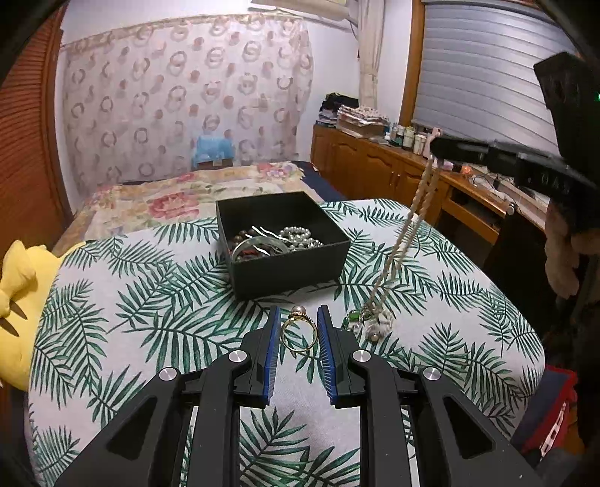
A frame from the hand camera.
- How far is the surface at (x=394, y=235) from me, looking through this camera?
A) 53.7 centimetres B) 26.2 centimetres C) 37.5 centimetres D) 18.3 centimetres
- C) 37.5 centimetres
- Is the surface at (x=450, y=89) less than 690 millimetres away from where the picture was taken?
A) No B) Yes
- A) No
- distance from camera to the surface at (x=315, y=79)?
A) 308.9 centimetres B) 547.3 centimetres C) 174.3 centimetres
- C) 174.3 centimetres
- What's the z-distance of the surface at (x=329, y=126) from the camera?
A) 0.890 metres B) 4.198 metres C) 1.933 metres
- C) 1.933 metres
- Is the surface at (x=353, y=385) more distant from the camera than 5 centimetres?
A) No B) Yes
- B) Yes
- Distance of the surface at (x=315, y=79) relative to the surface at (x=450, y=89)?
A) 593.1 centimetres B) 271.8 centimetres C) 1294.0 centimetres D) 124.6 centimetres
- D) 124.6 centimetres
